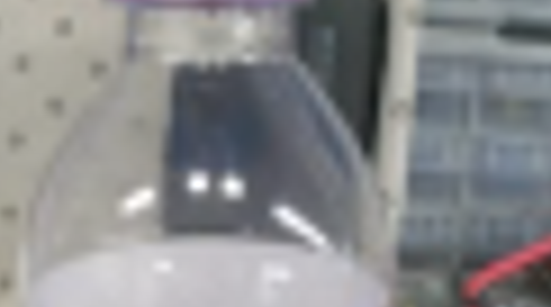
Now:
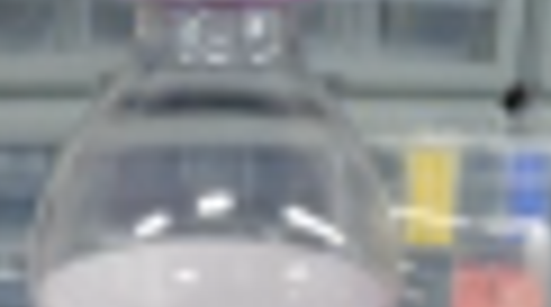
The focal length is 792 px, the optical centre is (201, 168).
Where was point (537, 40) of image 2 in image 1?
out of view
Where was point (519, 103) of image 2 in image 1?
out of view
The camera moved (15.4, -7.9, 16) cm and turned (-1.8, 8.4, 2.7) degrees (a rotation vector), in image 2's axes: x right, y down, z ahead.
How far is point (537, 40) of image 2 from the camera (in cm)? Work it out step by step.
Same point in image 1: out of view, so can't triangulate
Depth: about 34.7 cm
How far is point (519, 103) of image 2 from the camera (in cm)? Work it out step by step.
Same point in image 1: out of view, so can't triangulate
Depth: about 35.8 cm
